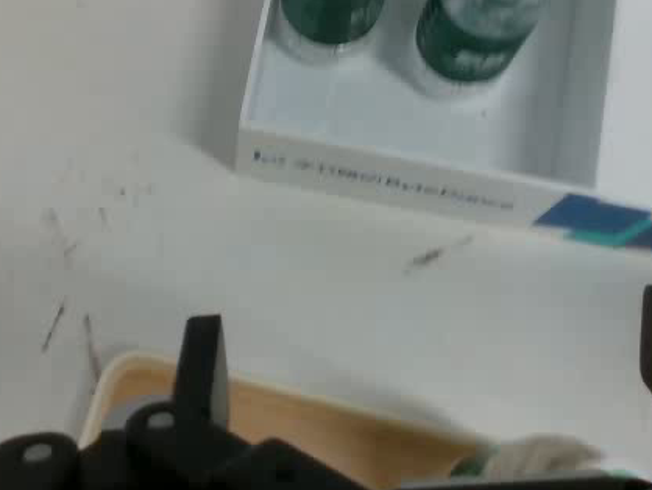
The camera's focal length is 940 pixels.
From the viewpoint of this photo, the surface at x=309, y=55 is 57cm away.
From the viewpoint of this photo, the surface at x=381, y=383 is 55cm away.
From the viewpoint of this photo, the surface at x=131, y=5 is 59cm away.
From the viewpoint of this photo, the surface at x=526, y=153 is 58cm away.
